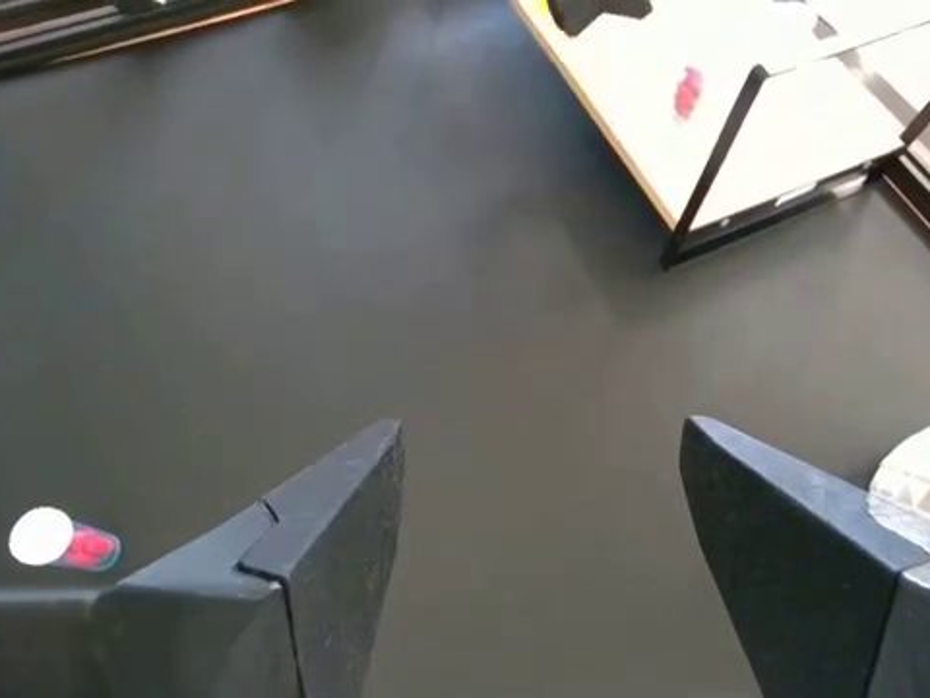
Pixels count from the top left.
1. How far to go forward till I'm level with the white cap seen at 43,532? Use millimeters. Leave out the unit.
168
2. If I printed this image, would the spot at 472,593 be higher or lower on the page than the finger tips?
lower
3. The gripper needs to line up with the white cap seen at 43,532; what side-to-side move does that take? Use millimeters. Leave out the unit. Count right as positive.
-243
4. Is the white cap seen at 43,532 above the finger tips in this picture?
no
